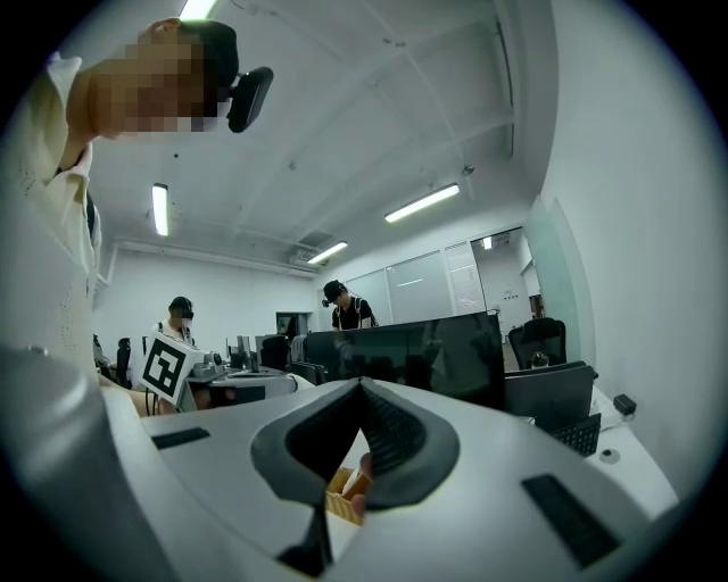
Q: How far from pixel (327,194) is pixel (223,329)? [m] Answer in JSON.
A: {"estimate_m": 3.47}
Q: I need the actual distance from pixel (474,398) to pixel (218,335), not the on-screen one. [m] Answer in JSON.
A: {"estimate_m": 4.25}
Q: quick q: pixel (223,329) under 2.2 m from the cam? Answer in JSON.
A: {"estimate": false}
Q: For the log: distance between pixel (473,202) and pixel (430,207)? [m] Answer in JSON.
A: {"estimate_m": 0.79}
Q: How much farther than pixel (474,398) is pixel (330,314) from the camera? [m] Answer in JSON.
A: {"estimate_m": 3.95}
